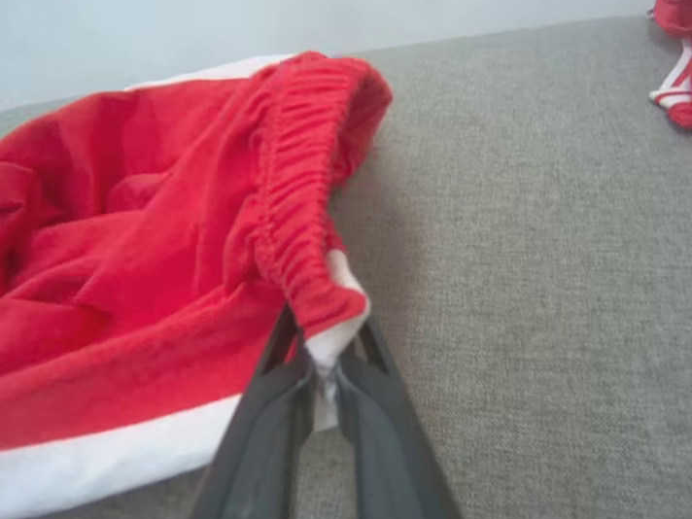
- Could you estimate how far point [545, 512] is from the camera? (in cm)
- 10.5 cm.
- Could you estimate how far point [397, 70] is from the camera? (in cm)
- 24.3 cm.
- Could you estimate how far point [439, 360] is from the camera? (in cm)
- 13.0 cm.
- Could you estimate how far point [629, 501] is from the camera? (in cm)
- 10.3 cm.
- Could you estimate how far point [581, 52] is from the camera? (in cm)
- 21.6 cm.
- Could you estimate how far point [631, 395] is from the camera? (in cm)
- 11.6 cm.
